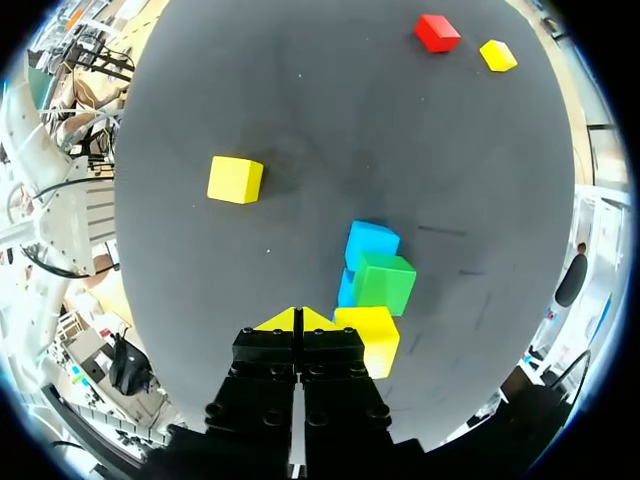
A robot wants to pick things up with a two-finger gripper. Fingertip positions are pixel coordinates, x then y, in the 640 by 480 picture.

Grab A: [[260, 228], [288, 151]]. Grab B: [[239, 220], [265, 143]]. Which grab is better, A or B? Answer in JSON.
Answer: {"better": "B", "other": "slips"}

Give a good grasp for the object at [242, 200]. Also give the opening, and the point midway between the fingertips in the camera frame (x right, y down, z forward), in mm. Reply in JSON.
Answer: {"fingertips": [[232, 207], [250, 151]], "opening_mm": 47, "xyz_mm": [-50, -42, 156]}

